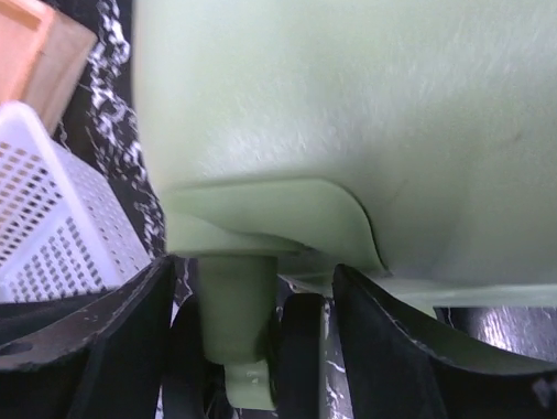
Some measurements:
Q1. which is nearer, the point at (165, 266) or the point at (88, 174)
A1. the point at (165, 266)

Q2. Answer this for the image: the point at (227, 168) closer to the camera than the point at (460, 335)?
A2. no

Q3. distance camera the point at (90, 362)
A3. 0.072 metres

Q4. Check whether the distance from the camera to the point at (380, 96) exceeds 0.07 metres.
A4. yes

